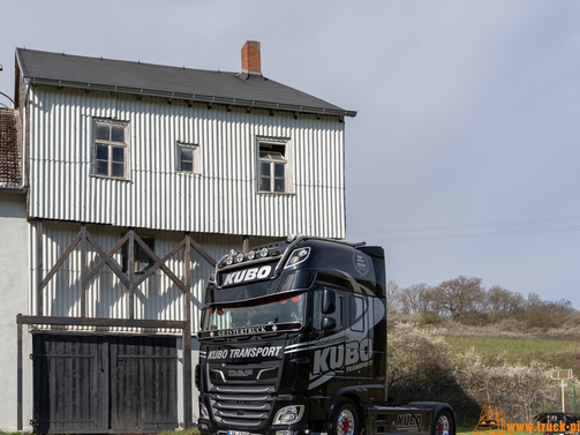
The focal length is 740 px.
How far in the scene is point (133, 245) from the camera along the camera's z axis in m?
19.2

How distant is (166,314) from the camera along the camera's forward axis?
19.8m

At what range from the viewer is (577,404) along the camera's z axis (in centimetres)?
2588

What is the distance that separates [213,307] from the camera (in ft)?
48.0

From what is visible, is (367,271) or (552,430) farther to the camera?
(552,430)

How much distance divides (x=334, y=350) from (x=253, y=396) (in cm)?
168

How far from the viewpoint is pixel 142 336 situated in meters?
19.3

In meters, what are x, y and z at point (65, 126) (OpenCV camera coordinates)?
(-5.79, -2.35, 18.79)

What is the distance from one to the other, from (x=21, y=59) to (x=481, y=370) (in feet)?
60.0

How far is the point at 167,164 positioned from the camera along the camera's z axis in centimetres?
1982

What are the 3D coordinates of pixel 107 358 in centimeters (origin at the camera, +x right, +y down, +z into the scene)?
(-466, 360, 1880)

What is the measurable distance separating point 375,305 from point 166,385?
24.1 feet

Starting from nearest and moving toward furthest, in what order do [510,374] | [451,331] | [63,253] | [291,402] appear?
[291,402]
[63,253]
[510,374]
[451,331]

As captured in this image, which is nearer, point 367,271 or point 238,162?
point 367,271

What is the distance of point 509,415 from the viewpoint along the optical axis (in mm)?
25139

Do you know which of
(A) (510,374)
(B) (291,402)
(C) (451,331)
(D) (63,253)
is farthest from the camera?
(C) (451,331)

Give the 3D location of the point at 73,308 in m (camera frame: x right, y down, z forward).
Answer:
(-5.51, 2.32, 18.63)

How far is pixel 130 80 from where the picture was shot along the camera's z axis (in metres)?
20.3

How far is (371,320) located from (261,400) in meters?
2.87

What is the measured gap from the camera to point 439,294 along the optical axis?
7031 centimetres

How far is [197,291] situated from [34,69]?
24.1 feet

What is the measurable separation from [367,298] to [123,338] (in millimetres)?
7496

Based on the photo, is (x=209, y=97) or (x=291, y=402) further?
(x=209, y=97)
